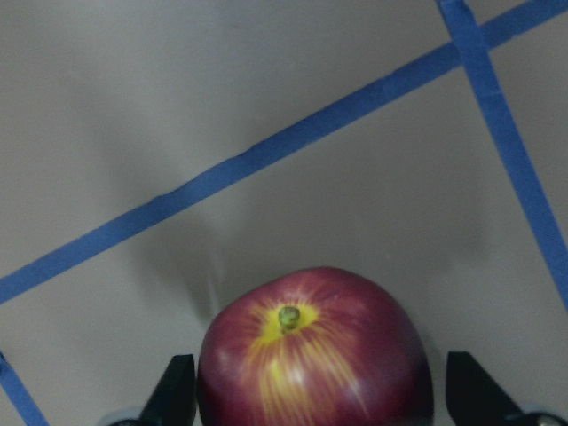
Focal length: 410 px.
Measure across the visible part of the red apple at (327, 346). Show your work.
True size ≈ 8.0 cm
Opposite edges: (202, 346), (422, 346)
Size in pixels = 422 - 202 = 220 px
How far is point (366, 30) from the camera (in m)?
0.154
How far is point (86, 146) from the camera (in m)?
0.164
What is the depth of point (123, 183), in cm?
16.6
